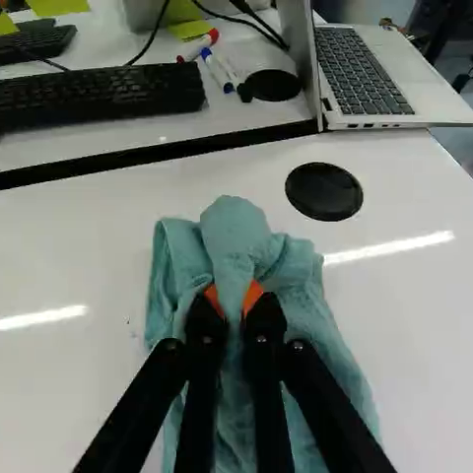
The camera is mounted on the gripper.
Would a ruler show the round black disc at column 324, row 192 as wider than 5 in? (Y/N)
N
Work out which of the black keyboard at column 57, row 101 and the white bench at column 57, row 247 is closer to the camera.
The white bench.
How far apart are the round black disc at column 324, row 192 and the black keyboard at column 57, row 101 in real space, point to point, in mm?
Looks like 367 mm.
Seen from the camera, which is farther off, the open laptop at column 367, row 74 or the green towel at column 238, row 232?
The open laptop is deeper.
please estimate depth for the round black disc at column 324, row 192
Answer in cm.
About 27.6 cm.
